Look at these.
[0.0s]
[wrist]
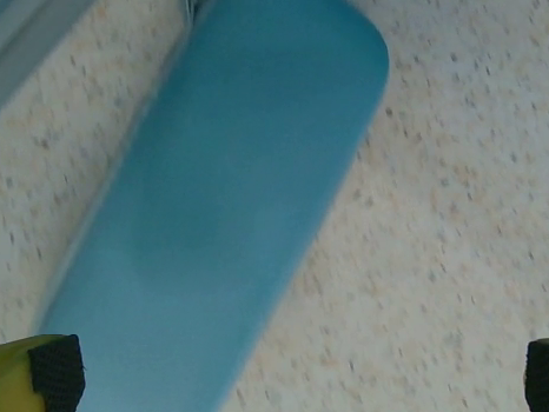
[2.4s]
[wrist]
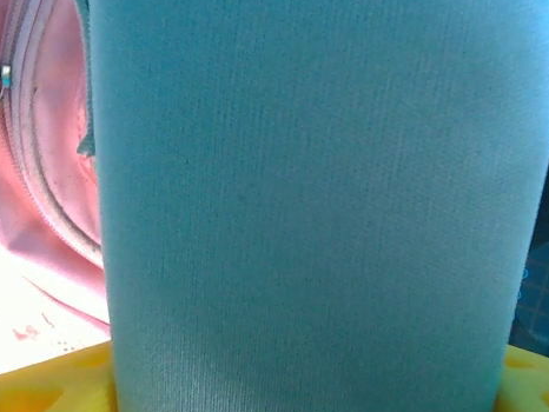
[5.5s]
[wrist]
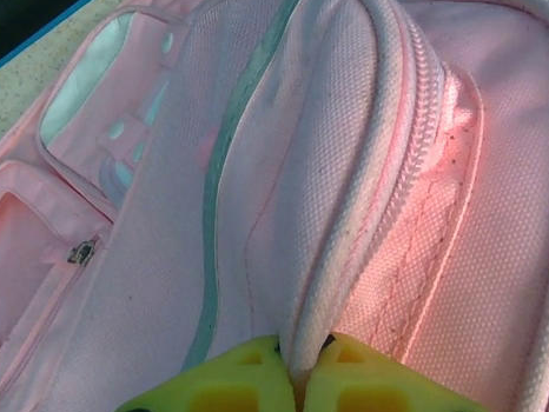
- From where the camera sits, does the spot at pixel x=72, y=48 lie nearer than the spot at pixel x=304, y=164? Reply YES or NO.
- NO.
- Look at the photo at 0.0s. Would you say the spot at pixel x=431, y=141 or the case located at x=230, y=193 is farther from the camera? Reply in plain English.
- Looking at the spot at pixel x=431, y=141 and the case located at x=230, y=193, the one further back is the spot at pixel x=431, y=141.
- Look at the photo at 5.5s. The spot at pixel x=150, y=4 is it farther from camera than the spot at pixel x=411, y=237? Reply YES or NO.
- YES.
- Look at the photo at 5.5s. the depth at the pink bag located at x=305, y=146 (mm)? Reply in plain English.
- From where the picture was taken, the pink bag located at x=305, y=146 is about 88 mm away.
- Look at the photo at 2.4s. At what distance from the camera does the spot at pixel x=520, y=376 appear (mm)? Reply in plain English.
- The spot at pixel x=520, y=376 is at a depth of 71 mm.
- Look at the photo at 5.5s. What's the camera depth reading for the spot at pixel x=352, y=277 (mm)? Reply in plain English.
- The spot at pixel x=352, y=277 is at a depth of 83 mm.
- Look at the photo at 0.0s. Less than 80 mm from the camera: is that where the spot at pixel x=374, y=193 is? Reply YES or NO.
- NO.
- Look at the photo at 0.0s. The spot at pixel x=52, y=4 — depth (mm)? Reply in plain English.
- From where the picture was taken, the spot at pixel x=52, y=4 is about 184 mm away.
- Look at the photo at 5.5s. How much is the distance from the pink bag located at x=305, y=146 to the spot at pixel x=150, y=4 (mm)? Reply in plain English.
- A string stretched from the pink bag located at x=305, y=146 to the spot at pixel x=150, y=4 would measure 359 mm.
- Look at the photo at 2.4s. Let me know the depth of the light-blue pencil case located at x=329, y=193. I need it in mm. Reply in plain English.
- The photo places the light-blue pencil case located at x=329, y=193 at a depth of 58 mm.
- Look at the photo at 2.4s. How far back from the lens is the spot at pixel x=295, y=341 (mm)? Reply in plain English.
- The photo places the spot at pixel x=295, y=341 at a depth of 63 mm.
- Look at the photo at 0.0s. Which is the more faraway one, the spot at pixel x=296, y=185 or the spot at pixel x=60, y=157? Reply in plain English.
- Comparing how far the spot at pixel x=296, y=185 and the spot at pixel x=60, y=157 are from the camera, the farther is the spot at pixel x=60, y=157.
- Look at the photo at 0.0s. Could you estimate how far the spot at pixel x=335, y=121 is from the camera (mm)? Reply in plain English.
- The photo places the spot at pixel x=335, y=121 at a depth of 158 mm.
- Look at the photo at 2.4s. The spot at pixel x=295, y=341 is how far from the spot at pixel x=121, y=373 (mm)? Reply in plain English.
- A straight line from the spot at pixel x=121, y=373 to the spot at pixel x=295, y=341 would be 27 mm long.
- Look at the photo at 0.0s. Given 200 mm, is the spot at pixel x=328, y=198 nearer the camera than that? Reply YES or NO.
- YES.
